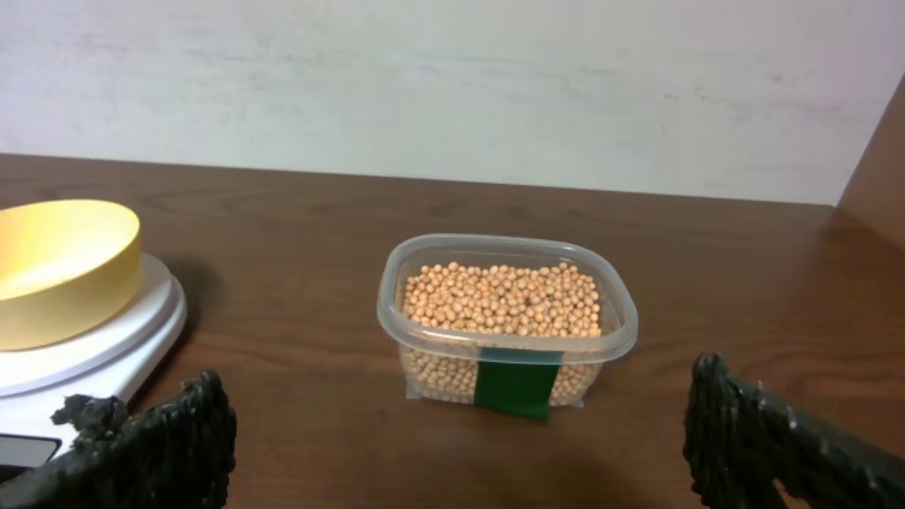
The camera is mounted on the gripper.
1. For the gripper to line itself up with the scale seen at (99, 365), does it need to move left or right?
left
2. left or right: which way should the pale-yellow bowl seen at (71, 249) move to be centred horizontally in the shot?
right
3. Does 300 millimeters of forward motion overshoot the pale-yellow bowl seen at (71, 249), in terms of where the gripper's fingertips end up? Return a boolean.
True
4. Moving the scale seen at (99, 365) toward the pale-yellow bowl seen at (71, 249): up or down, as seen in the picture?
up
